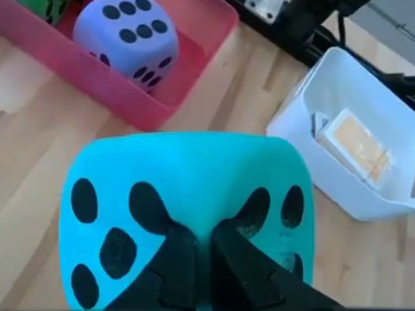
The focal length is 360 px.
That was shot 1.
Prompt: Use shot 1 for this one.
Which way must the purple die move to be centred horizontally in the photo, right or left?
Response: Right

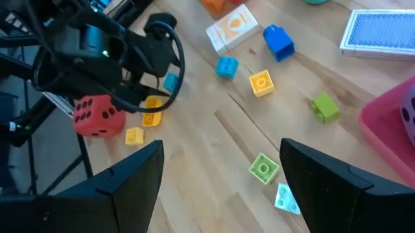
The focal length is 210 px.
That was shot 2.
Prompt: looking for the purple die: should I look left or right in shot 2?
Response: Right

